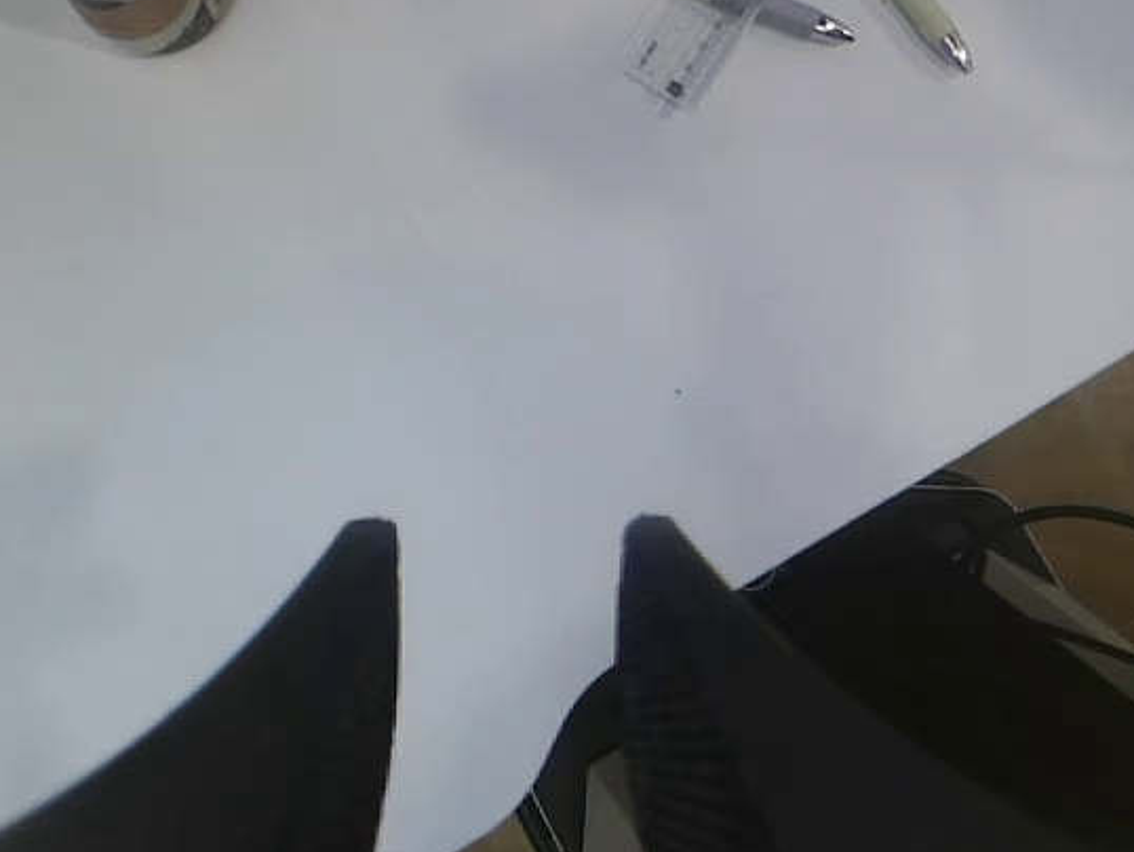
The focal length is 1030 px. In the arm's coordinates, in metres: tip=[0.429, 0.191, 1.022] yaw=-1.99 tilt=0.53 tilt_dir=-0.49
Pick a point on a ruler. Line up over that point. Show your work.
Ruler: at (688, 39)
Going straight down, the gripper lands at: (472, 519)
Error right in the picture ≈ 0.081 m
Error up in the picture ≈ 0.180 m
Picture right, in the arm's axes = (cos(yaw), sin(yaw)) = (cos(-1.99), sin(-1.99)) = (-0.407, -0.913)
Picture up, in the arm's axes = (-sin(yaw), cos(yaw)) = (0.913, -0.407)
Move = error right × picture right + error up × picture up = 0.081 × (-0.407, -0.913) + 0.180 × (0.913, -0.407) = (0.131, -0.147) m
Target = tip + move = (0.429, 0.191) + (0.131, -0.147) = (0.560, 0.044) m
Distance to move = √(0.131² + (-0.147)²) = 0.197 m
Lined up before the move (within 0.02 m)? 0.197 ≥ 0.02, so no
